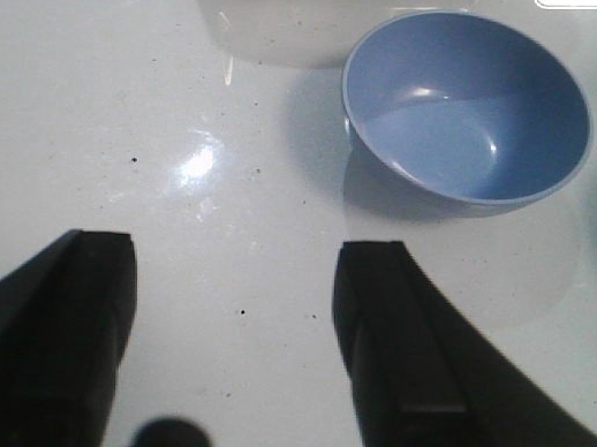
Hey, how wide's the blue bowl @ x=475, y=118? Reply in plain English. 13.2 centimeters wide.
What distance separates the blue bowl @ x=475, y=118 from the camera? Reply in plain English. It's roughly 36.6 centimeters from the lens.
